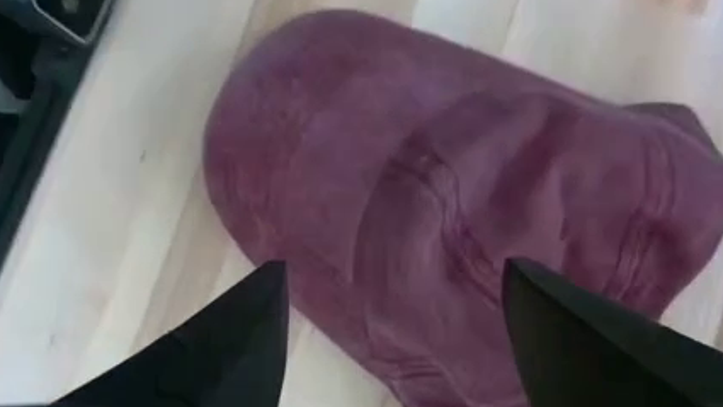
Q1. Robot self-check: advance 0.05 m in gripper direction; still short of the maroon hat? Return a boolean.
A1. true

Q2. The gripper needs to line up with the maroon hat; what side-to-side move does that take? Give it in meters.
A2. right by 0.011 m

